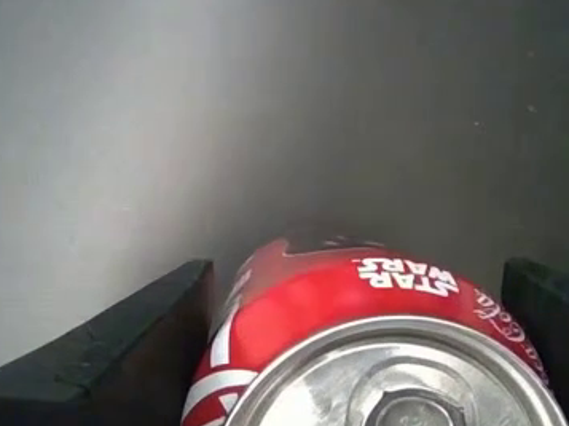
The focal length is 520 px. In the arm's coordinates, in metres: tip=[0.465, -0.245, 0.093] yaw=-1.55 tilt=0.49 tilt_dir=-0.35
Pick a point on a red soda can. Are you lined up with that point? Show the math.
Red soda can: pixel (356, 305)
Where the gripper would land: (359, 286)
Gap right in the image: about -0.011 m
Gap up in the image: about 0.000 m
Image right, in the arm's axes = (cos(yaw), sin(yaw)) = (cos(-1.55), sin(-1.55)) = (0.021, -1.000)
Image up, in the arm's axes = (-sin(yaw), cos(yaw)) = (1.000, 0.021)
Move = gap right * image right + gap up * image up = -0.011 * (0.021, -1.000) + 0.000 * (1.000, 0.021) = (0.000, 0.011) m
Goal = tip + move = (0.465, -0.245) + (0.000, 0.011) = (0.465, -0.234) m
Distance to move = sqrt(0.000^2 + 0.011^2) = 0.011 m
Lined up (within 0.02 m)? 0.011 < 0.02, so yes
